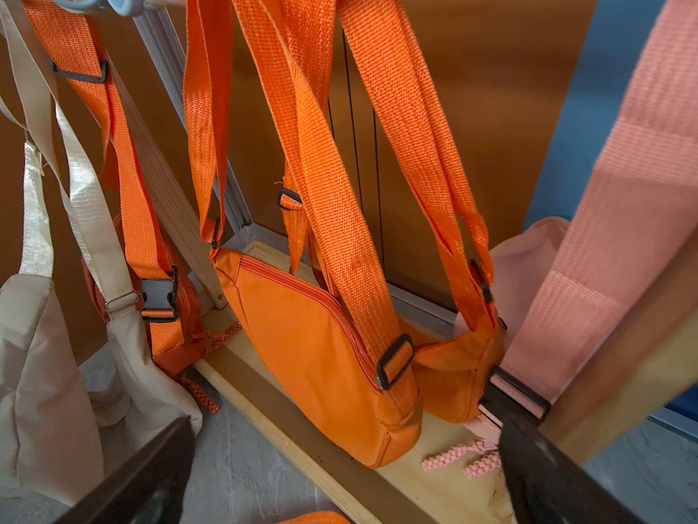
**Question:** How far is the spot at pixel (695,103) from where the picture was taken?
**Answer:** 9.7 cm

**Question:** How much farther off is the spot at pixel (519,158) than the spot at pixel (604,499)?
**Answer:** 27.0 cm

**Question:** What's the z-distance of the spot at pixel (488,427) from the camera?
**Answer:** 31.7 cm

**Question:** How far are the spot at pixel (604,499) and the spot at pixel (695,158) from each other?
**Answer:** 10.7 cm

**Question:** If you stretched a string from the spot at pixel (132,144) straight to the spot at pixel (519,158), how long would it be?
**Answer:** 39.4 cm

